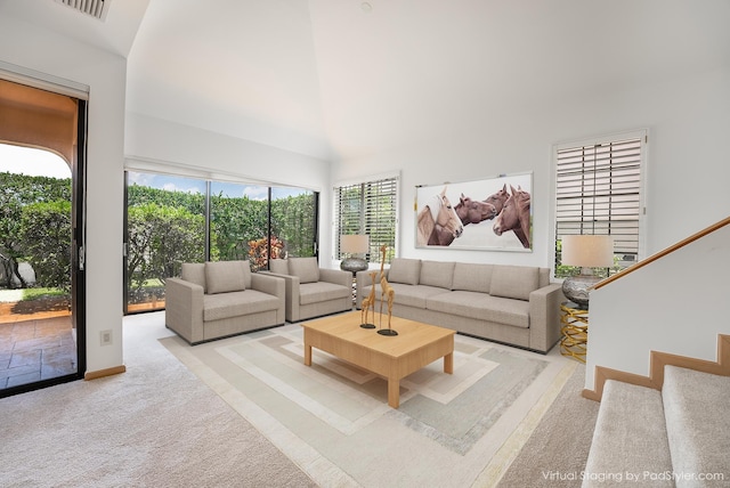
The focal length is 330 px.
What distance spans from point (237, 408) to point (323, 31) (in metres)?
4.15

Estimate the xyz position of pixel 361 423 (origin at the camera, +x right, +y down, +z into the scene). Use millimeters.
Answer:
(-25, 1109, 2008)

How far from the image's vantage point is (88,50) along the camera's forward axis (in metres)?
2.57

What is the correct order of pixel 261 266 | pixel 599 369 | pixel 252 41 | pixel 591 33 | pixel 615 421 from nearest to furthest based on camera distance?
pixel 615 421
pixel 599 369
pixel 591 33
pixel 252 41
pixel 261 266

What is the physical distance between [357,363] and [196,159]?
4065 mm

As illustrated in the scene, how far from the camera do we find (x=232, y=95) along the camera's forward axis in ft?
14.9

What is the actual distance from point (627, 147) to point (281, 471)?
4.31 m

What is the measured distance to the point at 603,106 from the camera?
3.61 metres

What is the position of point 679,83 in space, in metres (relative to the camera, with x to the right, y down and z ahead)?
(3.08, -1.57, 3.18)

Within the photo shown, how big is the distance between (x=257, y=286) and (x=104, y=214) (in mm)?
2056

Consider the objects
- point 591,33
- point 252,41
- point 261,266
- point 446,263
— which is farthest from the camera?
point 261,266

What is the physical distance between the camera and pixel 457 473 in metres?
1.59

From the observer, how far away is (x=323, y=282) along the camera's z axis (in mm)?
5188

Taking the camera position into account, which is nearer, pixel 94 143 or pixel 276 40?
pixel 94 143

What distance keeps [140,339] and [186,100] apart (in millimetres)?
3105

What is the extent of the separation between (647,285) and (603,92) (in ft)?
8.19

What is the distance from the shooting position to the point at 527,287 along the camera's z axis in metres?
3.79

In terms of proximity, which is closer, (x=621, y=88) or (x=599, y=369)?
(x=599, y=369)

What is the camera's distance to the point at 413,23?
11.5 feet

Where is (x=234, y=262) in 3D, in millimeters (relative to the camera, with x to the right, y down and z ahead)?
(-1733, 250, 4316)

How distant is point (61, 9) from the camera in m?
2.22

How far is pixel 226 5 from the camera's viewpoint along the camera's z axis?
3.36 m
